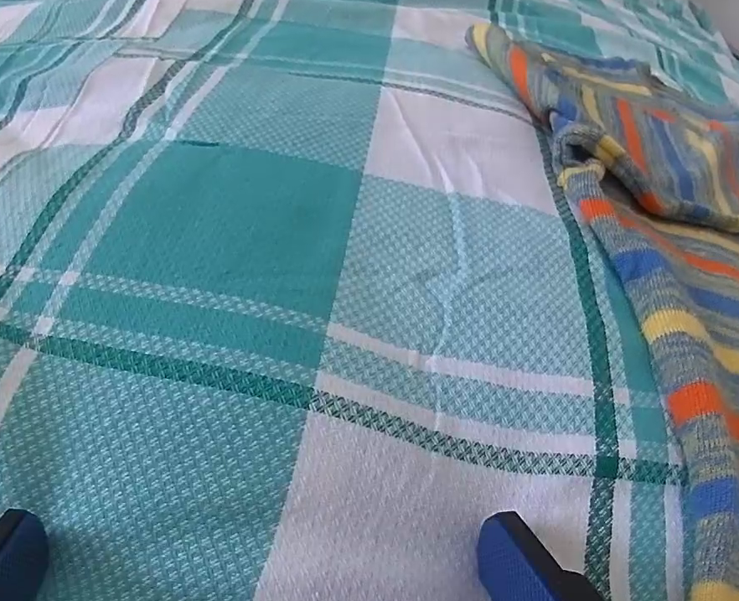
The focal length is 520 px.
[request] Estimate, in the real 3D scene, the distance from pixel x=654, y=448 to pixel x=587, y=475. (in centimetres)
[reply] Straight line: 2.4 cm.
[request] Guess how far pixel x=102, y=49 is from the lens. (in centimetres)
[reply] Pixel x=102, y=49 sits about 24.1 cm away.
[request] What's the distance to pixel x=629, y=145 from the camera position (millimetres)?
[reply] About 243 mm.
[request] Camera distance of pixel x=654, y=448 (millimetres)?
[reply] 115 mm, roughly.
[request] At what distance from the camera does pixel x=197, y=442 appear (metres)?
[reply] Roughly 0.099 m from the viewpoint.
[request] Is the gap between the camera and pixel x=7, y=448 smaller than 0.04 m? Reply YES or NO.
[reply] NO
